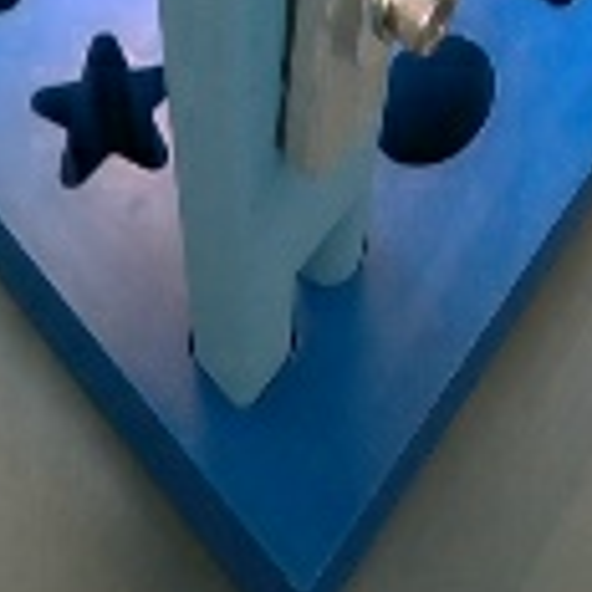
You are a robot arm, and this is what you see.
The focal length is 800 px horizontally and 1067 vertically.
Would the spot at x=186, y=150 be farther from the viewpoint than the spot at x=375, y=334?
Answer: no
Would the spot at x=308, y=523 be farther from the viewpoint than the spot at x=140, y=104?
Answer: no
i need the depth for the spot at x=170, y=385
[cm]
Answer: Roughly 20.7 centimeters from the viewpoint.
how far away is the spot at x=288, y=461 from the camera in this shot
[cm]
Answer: About 20.1 centimeters from the camera.
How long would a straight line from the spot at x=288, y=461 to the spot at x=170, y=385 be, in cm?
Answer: ~3.4 centimeters
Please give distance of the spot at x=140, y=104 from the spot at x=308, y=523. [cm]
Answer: Somewhere around 11.8 centimeters.
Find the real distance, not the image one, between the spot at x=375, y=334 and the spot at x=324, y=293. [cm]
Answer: I get 1.6 centimeters.
